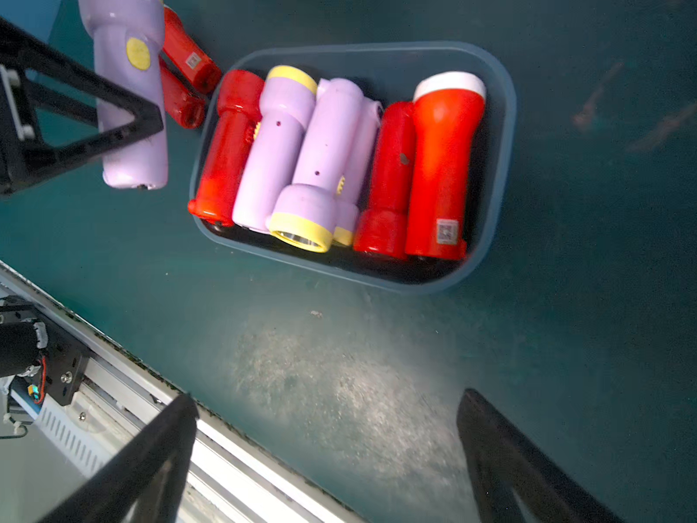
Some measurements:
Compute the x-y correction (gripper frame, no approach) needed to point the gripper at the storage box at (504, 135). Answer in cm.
11.7 right, 6.5 up
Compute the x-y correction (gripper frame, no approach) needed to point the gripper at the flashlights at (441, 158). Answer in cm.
8.4 right, 4.9 up
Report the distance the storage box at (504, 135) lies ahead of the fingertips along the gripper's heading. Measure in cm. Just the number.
13.3
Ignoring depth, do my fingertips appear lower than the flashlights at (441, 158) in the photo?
yes
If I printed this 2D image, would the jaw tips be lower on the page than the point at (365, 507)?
no
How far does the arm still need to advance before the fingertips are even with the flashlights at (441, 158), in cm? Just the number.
14.6
